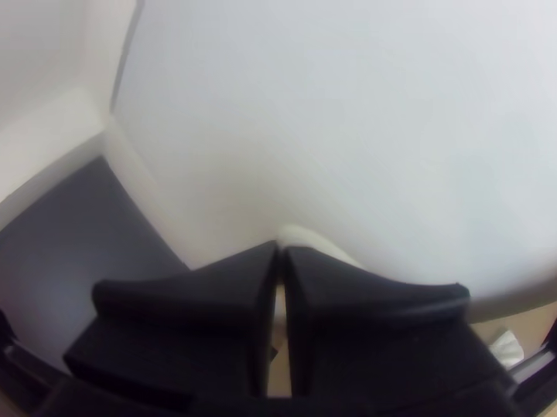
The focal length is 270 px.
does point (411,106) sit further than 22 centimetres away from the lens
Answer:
yes
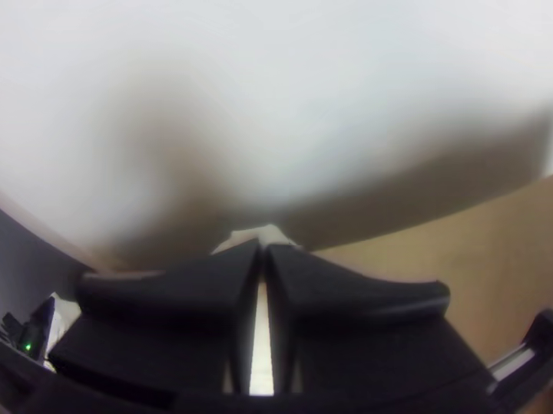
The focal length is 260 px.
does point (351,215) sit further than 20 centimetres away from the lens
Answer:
yes
